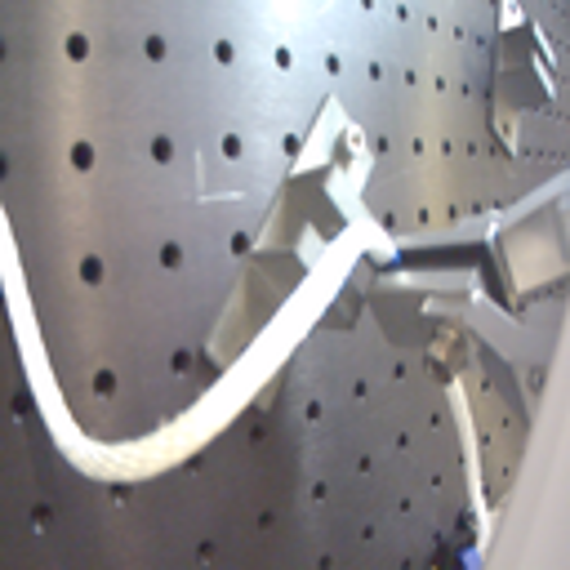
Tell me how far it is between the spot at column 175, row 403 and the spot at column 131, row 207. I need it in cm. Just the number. 4.6
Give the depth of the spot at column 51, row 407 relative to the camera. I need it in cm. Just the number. 9.8
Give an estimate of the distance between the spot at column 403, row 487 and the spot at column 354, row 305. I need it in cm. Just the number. 9.3
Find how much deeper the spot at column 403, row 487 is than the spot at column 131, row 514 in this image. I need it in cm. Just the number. 7.4
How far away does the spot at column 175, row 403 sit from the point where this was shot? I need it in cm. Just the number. 13.8
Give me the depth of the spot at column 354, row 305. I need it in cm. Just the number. 14.3
